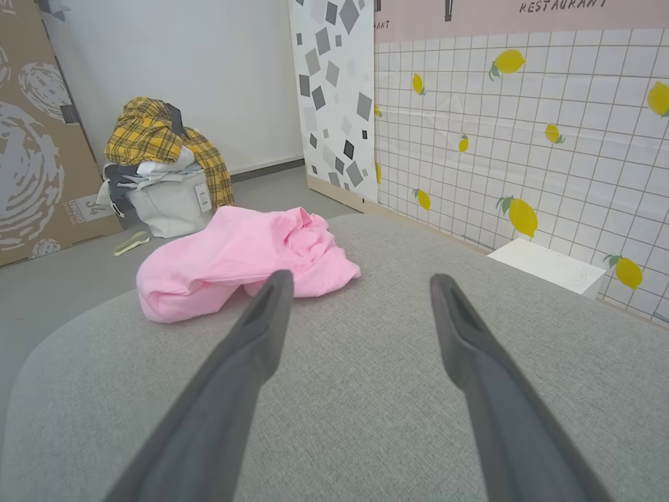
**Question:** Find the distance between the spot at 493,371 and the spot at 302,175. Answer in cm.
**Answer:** around 199.5 centimeters

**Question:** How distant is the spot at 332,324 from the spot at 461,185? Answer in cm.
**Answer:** around 80.0 centimeters

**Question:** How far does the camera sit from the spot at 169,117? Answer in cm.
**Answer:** around 128.1 centimeters

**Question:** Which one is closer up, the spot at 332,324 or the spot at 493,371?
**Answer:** the spot at 493,371

